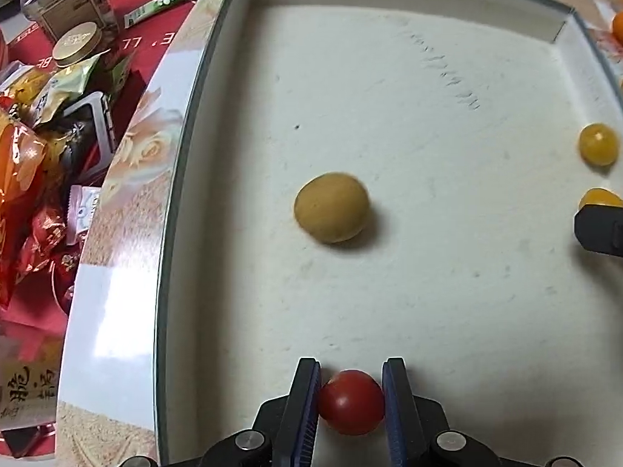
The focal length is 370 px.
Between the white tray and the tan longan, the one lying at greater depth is the white tray.
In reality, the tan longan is 2.6 centimetres wide.
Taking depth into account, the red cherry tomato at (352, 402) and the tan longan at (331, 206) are 6.3 centimetres apart.
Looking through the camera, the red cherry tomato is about 10.9 centimetres away.
